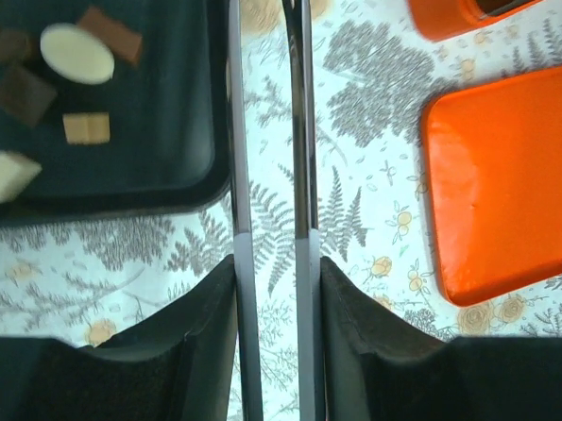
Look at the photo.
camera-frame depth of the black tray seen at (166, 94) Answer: That's 26.8 cm.
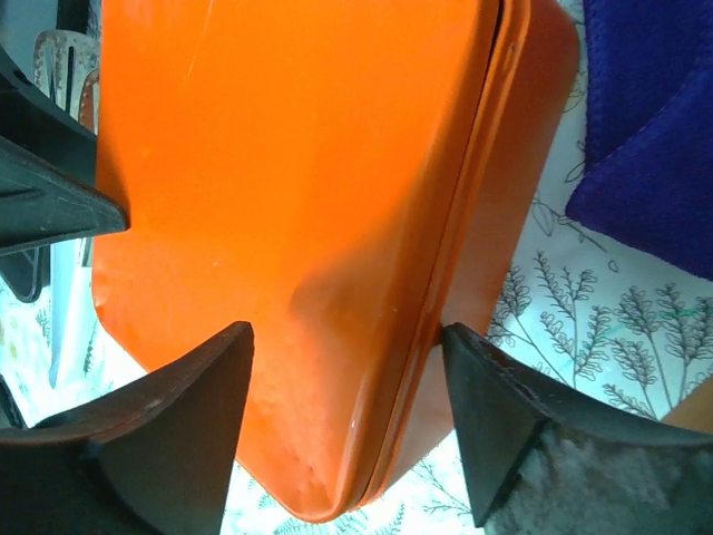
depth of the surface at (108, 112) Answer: That's 22.2 cm.
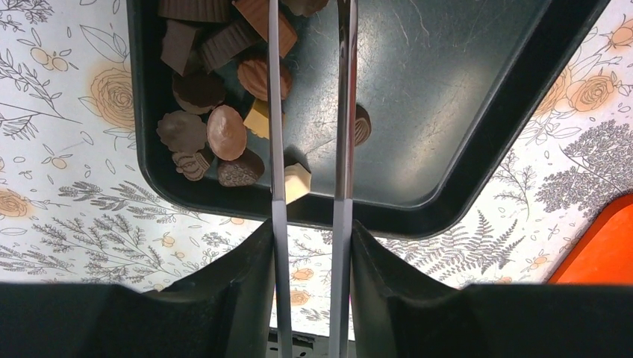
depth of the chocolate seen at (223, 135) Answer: That's 20.4 cm.
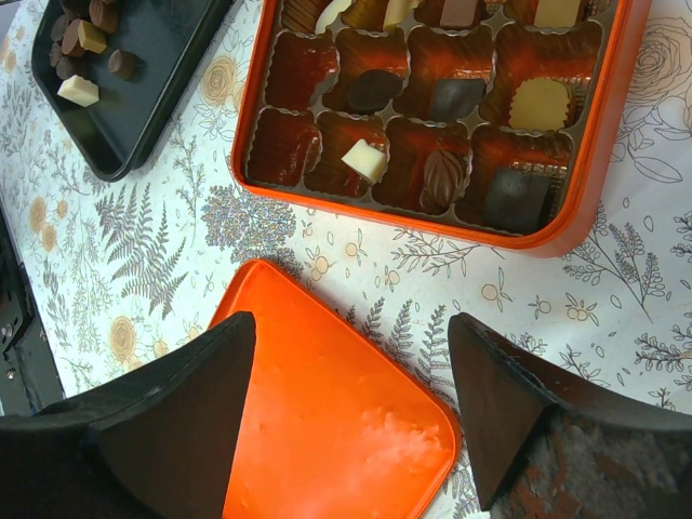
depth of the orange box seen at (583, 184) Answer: That's 17.0 cm.
